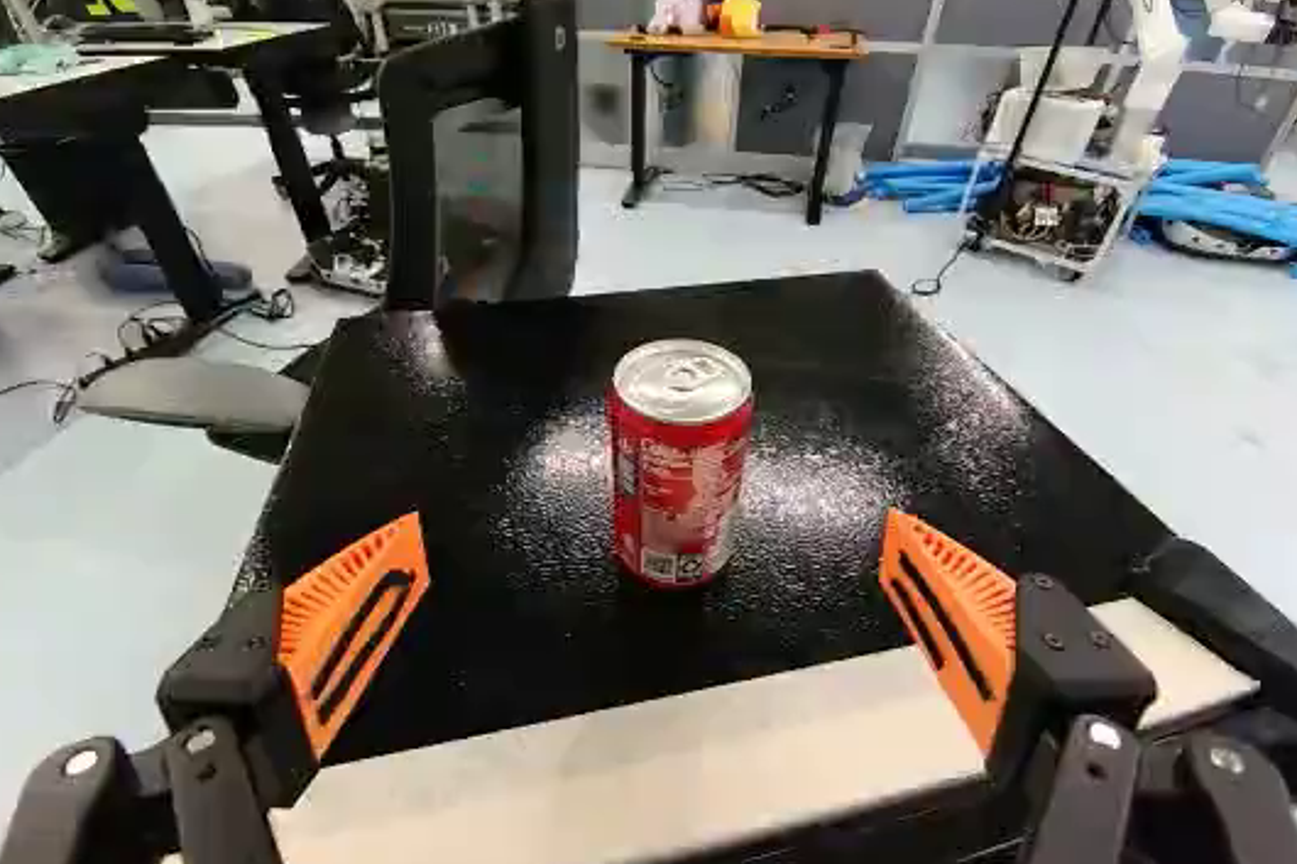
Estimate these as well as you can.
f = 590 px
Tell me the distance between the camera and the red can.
I'd estimate 22.0 centimetres.
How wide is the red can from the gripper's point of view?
5.3 centimetres
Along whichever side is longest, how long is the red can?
Probably 10.9 centimetres.
